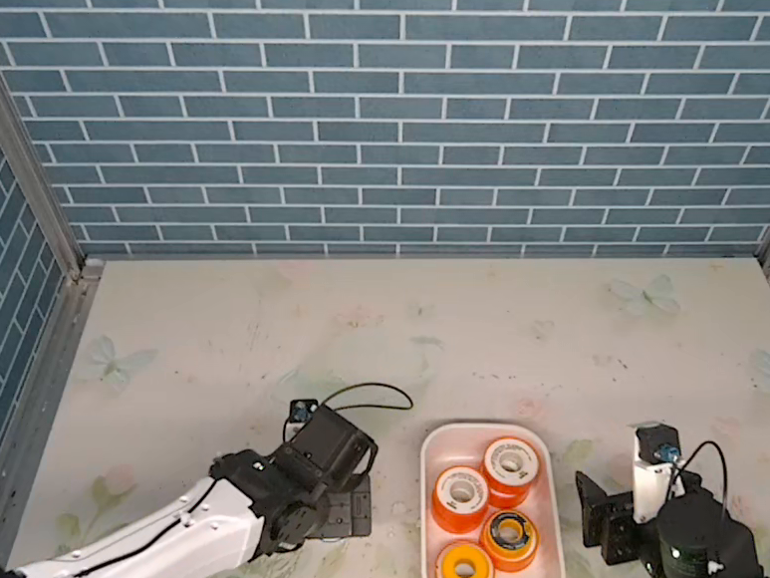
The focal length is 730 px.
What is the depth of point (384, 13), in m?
0.943
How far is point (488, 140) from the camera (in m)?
1.092
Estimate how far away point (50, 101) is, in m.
1.044
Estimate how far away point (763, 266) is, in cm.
125.5
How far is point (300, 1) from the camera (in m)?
0.932
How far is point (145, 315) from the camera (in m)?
1.162
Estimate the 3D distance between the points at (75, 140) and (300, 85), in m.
0.354
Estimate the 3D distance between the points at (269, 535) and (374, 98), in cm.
66.6
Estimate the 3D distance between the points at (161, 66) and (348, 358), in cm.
48.5
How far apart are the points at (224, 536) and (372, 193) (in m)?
0.726
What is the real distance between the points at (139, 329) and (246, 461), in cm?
59.9
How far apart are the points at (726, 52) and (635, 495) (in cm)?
64.6
